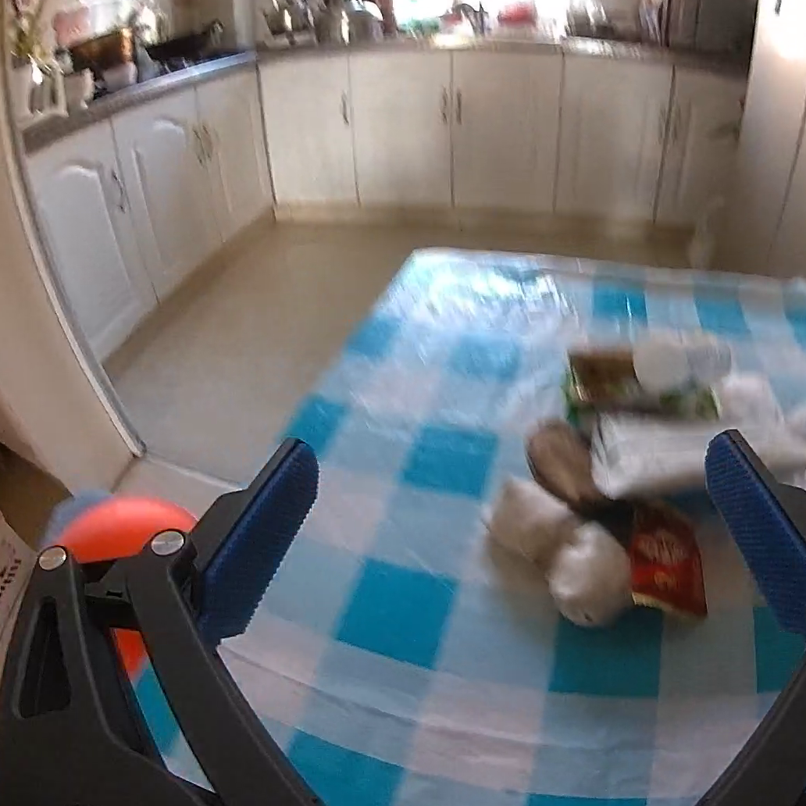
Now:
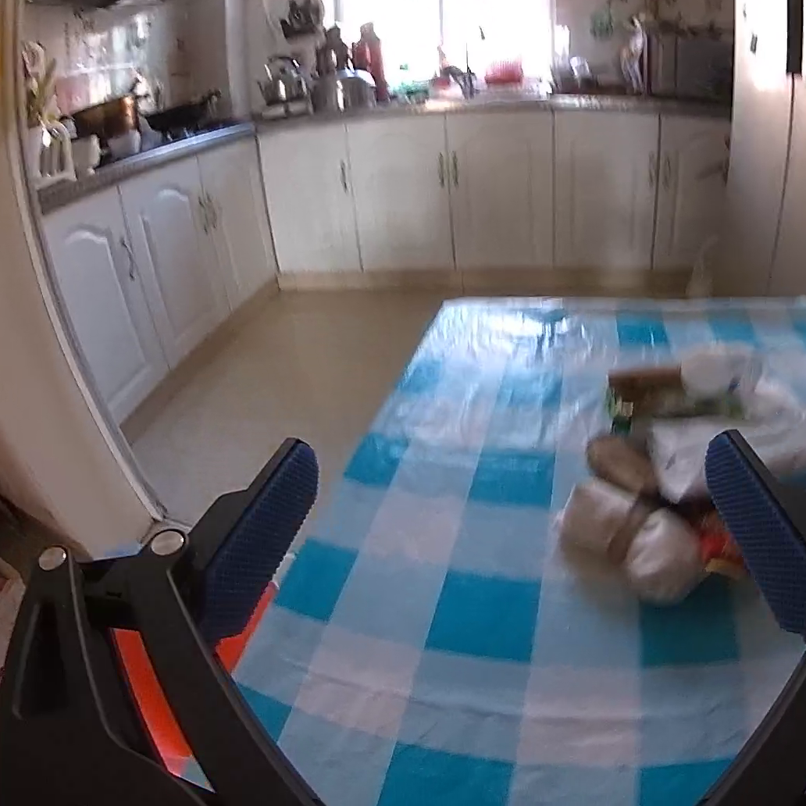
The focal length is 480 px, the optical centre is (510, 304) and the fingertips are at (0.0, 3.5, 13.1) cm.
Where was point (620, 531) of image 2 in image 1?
[550, 541]
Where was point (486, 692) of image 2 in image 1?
[386, 693]
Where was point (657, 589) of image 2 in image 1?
[577, 612]
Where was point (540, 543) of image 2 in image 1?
[466, 538]
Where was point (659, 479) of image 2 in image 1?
[598, 488]
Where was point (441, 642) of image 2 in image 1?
[349, 635]
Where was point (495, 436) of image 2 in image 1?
[440, 410]
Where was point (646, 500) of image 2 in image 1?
[576, 511]
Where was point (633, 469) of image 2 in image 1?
[569, 471]
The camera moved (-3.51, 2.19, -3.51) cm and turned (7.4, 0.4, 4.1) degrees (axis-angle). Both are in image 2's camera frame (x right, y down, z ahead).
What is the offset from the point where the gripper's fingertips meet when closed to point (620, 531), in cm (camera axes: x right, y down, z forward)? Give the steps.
Match in image 1: (550, 541)
Lens distortion: large, but it mostly cancels out here
Without the rotation = (550, 541) rotated by (-7.4, -0.4, -4.1) degrees = (570, 620)
Disparity in y = 620 - 531 = 89 px
Pixels from centre = 620 - 304 = 316 px
Depth = (focal length * move down - pixels from centre * move ahead) / disparity = (480 * 2.19 - 316 * (-3.51)) / 89 = (1051.2 - (-1109.16)) / 89 = 2160.36 / 89 = 24.3 cm
Right of the camera: about 6.1 cm
Down from the camera: about 12.8 cm
Offset = (right, down, depth) - fingertips = (6.1, 12.8, 24.3) - (0.0, 3.5, 13.1) = (6.1, 9.3, 11.2) cm
Between the fingers? no
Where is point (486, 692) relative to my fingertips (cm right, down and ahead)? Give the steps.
Match in image 1: (386, 693)
Lens distortion: too large to triangulate
Depth by eye: about 17.8 cm
Right of the camera: about -1.2 cm
Down from the camera: about 19.0 cm
Offset = (right, down, depth) - fingertips = (-1.2, 19.0, 17.8) - (0.0, 3.5, 13.1) = (-1.2, 15.5, 4.7) cm
Between the fingers? no
